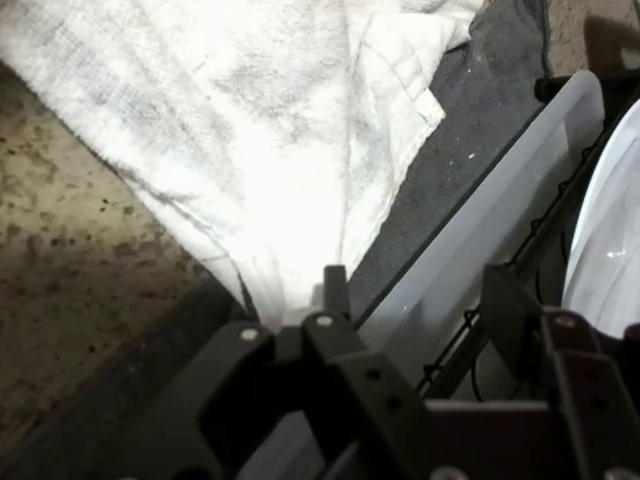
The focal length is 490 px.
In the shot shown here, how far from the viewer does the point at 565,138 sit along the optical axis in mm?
326

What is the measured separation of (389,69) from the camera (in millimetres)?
243

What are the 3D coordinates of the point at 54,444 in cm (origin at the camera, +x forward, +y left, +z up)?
(18.7, 10.1, -7.7)

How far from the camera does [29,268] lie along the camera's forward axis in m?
0.179

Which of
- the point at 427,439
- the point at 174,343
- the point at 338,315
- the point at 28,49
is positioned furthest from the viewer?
the point at 174,343

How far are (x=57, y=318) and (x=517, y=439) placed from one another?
6.56 inches

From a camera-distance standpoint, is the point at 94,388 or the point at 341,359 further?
the point at 94,388

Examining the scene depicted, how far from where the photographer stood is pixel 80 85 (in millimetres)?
172

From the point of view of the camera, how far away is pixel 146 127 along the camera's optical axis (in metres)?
0.184

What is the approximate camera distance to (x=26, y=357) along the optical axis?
0.180 m

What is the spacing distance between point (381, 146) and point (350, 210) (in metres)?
0.035

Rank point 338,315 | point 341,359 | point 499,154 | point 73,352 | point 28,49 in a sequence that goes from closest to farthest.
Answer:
1. point 341,359
2. point 338,315
3. point 28,49
4. point 73,352
5. point 499,154

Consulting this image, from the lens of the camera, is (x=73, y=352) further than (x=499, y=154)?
No

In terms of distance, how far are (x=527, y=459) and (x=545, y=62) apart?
0.365 metres

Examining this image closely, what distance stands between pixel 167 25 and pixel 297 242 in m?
0.102

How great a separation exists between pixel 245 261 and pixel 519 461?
0.142 metres

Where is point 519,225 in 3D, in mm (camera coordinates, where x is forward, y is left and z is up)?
(308, -126, 9)

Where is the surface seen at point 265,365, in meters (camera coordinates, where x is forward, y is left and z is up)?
(0.114, 0.013, -0.029)

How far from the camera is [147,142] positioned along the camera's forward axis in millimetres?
185

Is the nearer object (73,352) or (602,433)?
(602,433)

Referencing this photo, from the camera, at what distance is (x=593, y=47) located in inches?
17.05

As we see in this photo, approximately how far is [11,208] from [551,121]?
286mm

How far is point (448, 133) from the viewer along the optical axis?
301 millimetres
